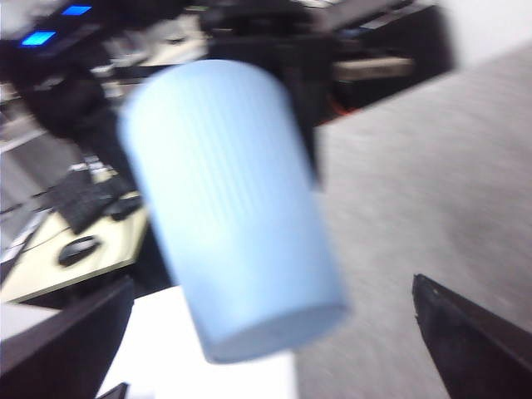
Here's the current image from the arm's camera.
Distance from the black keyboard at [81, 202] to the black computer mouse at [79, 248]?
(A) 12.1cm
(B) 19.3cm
B
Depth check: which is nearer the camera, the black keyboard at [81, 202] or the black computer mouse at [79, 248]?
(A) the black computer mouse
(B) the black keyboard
A
